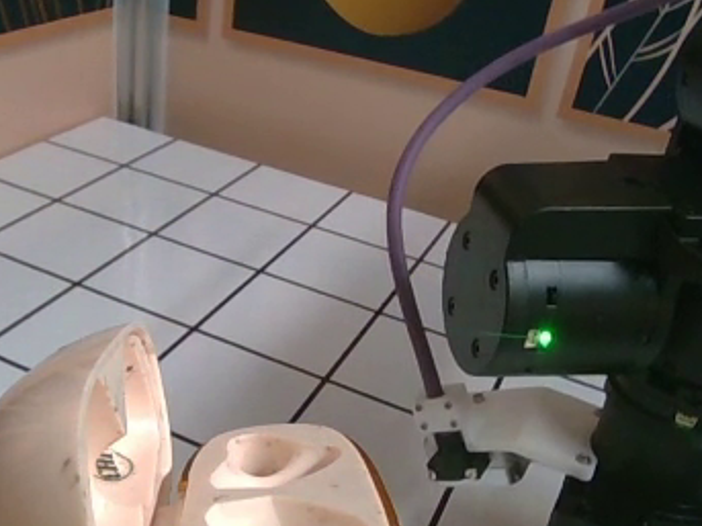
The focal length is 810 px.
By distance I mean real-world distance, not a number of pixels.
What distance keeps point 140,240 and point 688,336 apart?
46.3 centimetres

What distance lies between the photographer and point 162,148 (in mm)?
826

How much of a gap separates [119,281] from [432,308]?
0.238 meters

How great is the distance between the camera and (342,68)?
82.5 centimetres

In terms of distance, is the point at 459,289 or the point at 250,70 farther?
the point at 250,70

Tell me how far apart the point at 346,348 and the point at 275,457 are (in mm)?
464

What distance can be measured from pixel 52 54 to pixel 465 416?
0.610 metres

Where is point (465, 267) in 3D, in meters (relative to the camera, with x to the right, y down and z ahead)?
(0.040, 0.002, 0.292)

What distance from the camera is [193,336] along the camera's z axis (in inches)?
21.44

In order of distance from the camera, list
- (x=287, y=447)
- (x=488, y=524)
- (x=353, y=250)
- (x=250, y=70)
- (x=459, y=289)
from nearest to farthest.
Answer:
1. (x=287, y=447)
2. (x=459, y=289)
3. (x=488, y=524)
4. (x=353, y=250)
5. (x=250, y=70)

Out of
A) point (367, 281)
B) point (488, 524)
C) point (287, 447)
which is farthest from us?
point (367, 281)

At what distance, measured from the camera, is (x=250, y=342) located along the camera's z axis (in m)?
0.548

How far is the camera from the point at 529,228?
0.257 metres

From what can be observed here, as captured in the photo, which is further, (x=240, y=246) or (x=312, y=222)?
(x=312, y=222)

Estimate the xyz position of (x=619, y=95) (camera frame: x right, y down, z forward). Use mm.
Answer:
(232, -144, 743)

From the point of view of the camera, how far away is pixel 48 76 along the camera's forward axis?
784 mm

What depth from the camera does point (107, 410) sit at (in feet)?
0.267

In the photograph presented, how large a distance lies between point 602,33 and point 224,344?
0.433 m

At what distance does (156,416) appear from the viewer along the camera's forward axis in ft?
0.341

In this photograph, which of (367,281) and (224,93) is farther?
(224,93)

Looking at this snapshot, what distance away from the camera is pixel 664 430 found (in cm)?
30.4

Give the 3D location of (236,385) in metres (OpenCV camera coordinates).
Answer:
(-0.073, 0.078, 0.504)

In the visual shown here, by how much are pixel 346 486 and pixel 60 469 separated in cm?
3.6
